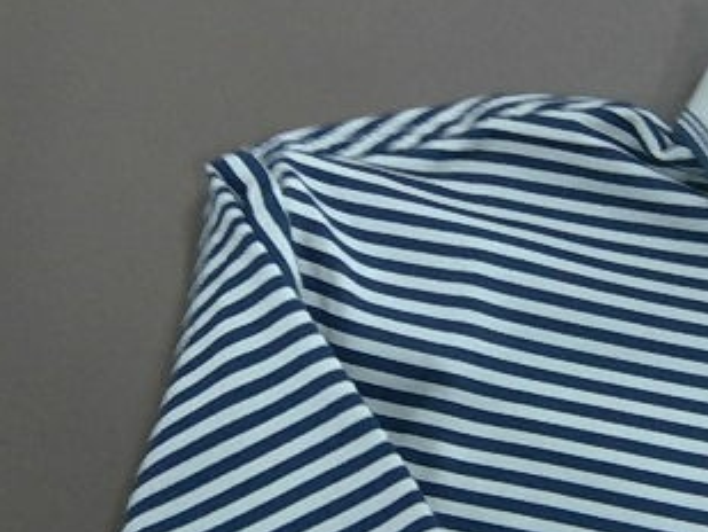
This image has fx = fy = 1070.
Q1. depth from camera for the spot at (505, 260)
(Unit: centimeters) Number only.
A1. 25.3

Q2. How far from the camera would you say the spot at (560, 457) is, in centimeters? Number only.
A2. 23.6

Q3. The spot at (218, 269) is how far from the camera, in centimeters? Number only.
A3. 25.0

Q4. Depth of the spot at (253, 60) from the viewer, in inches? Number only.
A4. 11.0

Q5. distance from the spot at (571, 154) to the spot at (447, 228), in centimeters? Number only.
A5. 3.7

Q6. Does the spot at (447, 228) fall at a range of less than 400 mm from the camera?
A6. yes

